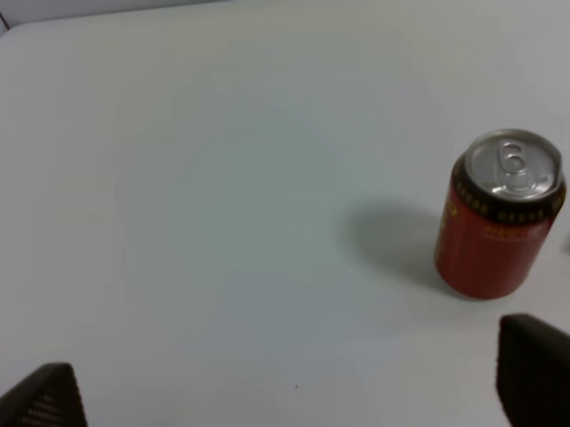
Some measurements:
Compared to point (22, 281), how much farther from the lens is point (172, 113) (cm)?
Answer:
11.6
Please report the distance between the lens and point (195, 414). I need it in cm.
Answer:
33.7
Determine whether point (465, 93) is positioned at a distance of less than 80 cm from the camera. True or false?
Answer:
true
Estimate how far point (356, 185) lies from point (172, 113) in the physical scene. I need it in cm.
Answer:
20.6
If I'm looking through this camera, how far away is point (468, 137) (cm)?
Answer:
47.2
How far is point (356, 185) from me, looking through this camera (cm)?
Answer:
44.9
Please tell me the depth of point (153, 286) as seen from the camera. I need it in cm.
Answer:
40.4
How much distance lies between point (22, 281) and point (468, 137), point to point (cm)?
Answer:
38.2
